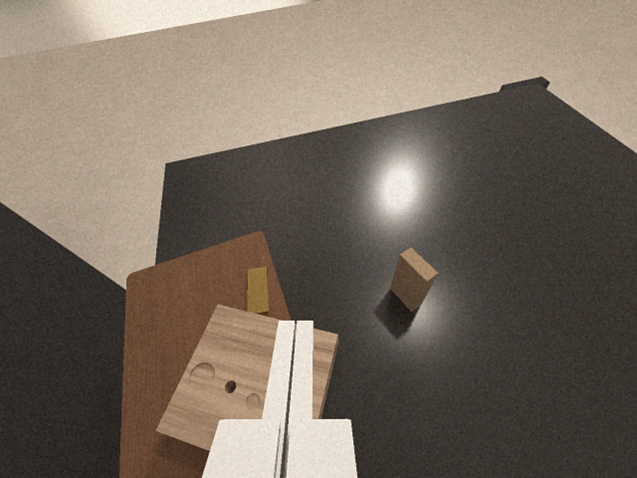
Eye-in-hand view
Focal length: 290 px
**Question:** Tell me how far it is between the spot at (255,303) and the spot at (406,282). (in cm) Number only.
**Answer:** 21.2

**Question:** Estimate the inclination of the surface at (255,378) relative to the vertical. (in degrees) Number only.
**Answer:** 90

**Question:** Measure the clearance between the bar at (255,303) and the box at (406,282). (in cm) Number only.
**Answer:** 17.8

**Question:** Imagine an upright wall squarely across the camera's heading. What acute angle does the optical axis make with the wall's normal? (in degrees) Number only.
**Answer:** 55

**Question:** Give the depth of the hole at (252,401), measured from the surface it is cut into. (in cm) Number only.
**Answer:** 0.3

